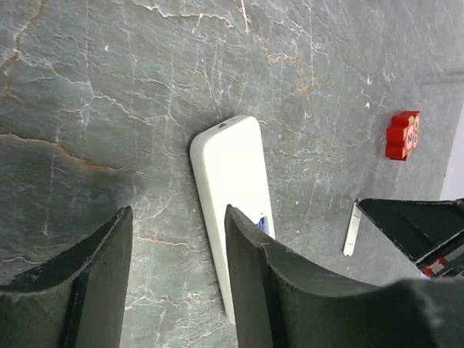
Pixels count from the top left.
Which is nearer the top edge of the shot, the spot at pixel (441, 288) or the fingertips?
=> the fingertips
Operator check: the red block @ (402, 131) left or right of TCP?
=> right
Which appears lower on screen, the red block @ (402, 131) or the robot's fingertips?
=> the robot's fingertips
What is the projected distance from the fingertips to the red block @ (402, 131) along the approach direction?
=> 20.0 cm
